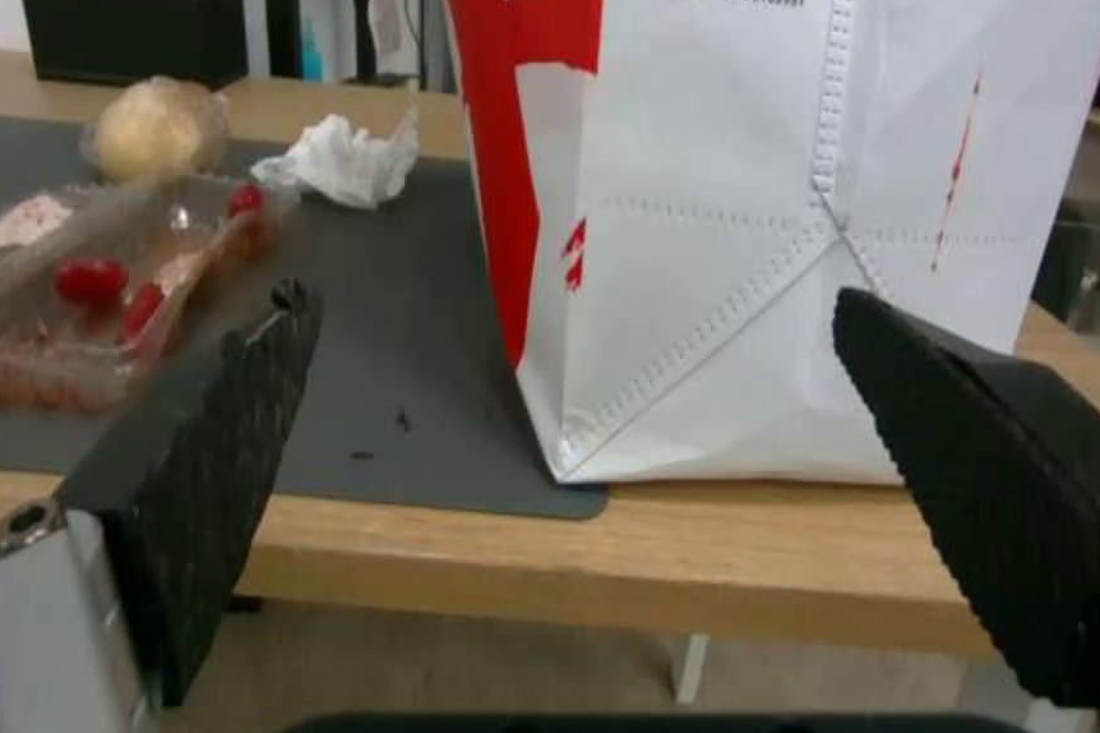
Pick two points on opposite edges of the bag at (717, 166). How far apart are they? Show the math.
True size ≈ 25.3 cm
Endpoints: (472, 166), (1071, 166)
Size in pixels = 1071 - 472 = 599 px
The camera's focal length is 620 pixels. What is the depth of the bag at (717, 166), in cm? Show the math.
Depth = focal length × true size / size in pixels = 620 × 25.3 / 599 = 26.2 cm
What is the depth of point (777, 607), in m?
0.256
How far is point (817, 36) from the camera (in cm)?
22.7
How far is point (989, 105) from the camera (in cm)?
23.8
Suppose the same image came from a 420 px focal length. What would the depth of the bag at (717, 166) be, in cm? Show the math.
Depth = focal length × true size / size in pixels = 420 × 25.3 / 599 = 17.7 cm
